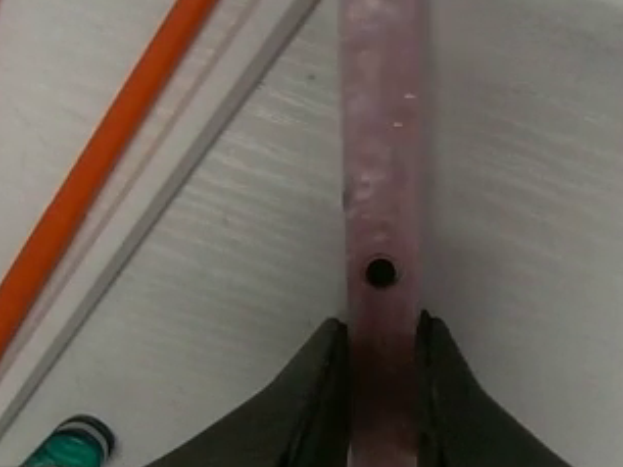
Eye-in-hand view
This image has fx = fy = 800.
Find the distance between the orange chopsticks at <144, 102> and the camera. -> about 14.2cm
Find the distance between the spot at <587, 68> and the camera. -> about 12.7cm
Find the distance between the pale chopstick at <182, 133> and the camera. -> about 14.3cm
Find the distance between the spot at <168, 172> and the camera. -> about 14.6cm
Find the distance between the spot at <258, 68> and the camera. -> about 13.7cm
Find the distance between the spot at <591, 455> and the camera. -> about 15.1cm
